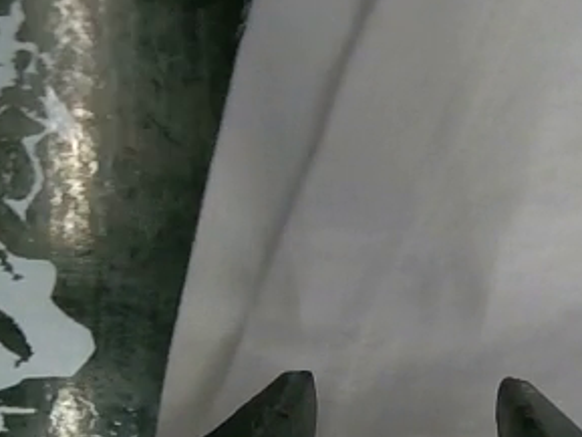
### Taking depth into account, what's the distance between the surface at 218,99 and the surface at 444,305?
about 6.2 cm

### quick check: the surface at 286,429 or the surface at 210,162 closer to cam?
the surface at 286,429

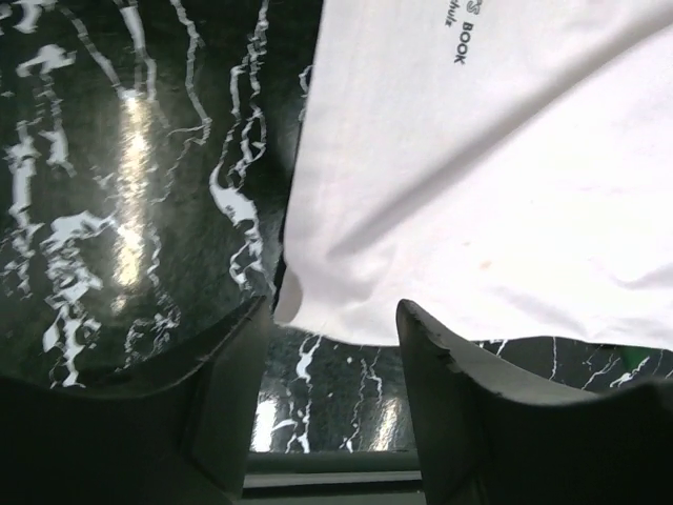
### Taking depth into account, what's the distance between the surface at 504,296 and the surface at 189,349?
about 24.5 cm

### quick check: the surface at 189,349 or the surface at 656,81 closer to cam?
the surface at 189,349

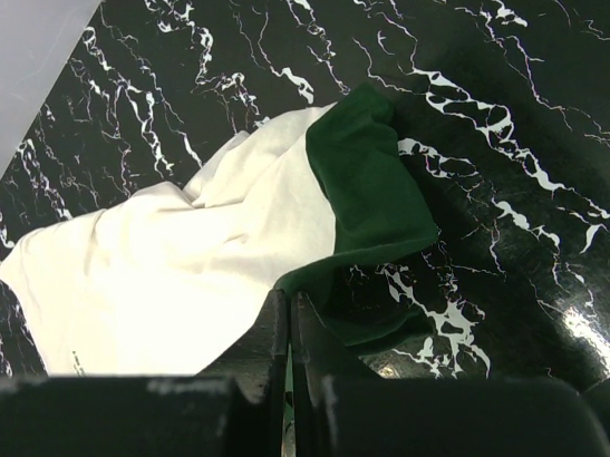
### Taking depth into account, what's the distance between the surface at 103,317 and the surface at 384,17?
about 48.3 cm

### quick check: the surface at 103,317 or the surface at 344,365 closer to cam?
the surface at 344,365

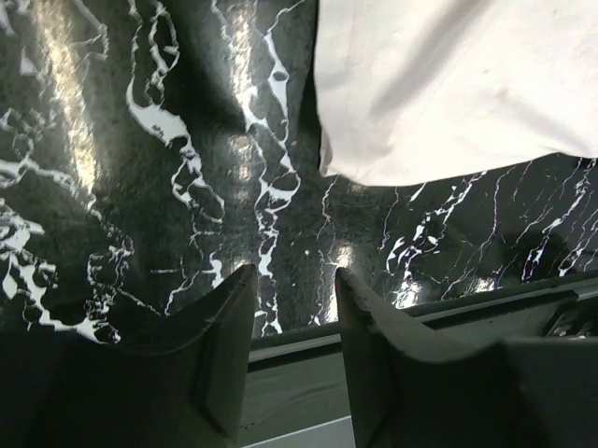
### Taking depth into account, what's the distance between the surface at 231,331 and the surface at 176,51?
about 13.1 cm

### quick check: the surface at 231,331 or the surface at 520,313 closer to cam?
the surface at 231,331

